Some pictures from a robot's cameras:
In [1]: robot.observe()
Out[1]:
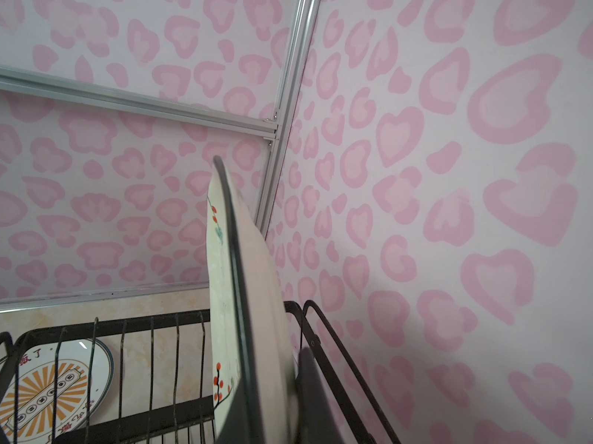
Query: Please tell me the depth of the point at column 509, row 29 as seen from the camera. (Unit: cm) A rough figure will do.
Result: 26cm
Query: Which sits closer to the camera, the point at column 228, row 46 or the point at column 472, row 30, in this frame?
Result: the point at column 472, row 30
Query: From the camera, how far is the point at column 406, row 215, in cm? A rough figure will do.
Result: 34cm
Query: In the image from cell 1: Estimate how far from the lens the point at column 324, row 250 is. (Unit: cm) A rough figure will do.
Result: 48cm
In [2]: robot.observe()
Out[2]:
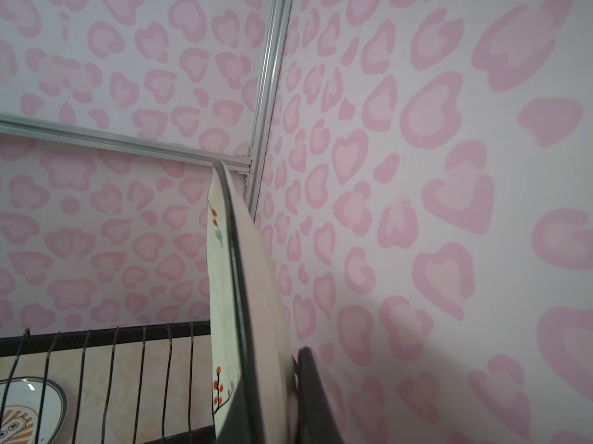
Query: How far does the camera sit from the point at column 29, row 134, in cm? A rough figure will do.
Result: 39cm
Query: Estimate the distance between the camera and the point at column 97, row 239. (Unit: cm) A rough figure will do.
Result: 52cm
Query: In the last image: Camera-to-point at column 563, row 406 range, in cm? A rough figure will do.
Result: 19cm
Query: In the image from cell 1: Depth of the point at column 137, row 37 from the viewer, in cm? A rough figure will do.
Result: 41cm
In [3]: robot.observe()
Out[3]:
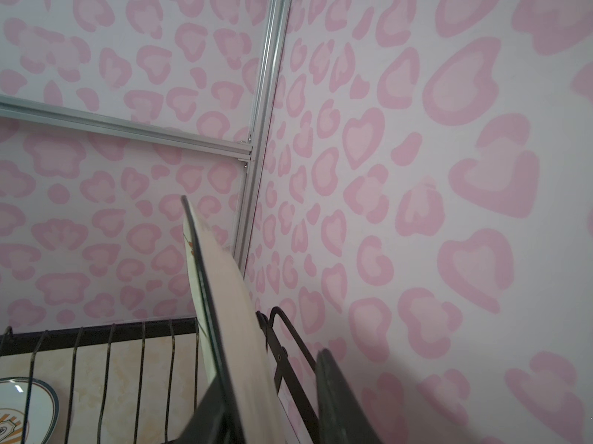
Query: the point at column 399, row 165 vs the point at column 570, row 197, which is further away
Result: the point at column 399, row 165
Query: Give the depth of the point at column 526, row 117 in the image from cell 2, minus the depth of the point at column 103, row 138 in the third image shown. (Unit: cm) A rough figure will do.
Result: -24cm
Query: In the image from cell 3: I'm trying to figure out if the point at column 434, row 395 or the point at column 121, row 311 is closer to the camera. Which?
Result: the point at column 434, row 395
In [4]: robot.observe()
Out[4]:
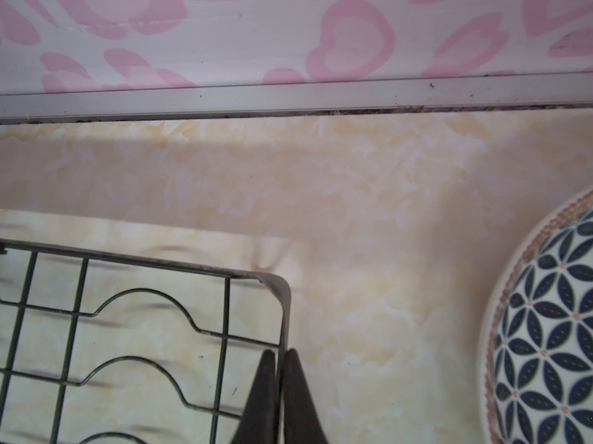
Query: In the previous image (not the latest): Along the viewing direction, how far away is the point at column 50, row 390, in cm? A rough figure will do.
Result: 35cm
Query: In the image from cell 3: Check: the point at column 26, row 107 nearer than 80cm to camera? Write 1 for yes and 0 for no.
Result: 1
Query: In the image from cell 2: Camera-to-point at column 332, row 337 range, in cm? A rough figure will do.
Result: 38cm
